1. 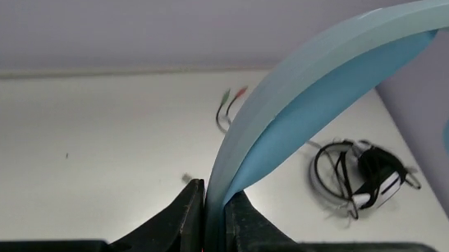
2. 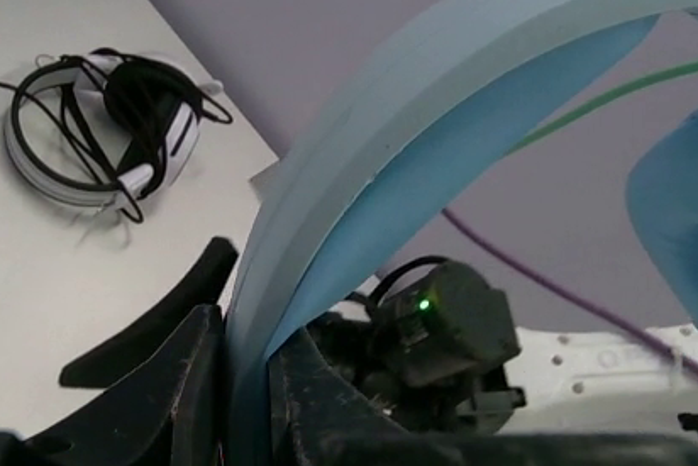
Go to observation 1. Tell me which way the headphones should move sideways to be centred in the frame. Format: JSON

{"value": "left"}

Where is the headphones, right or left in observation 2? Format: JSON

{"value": "left"}

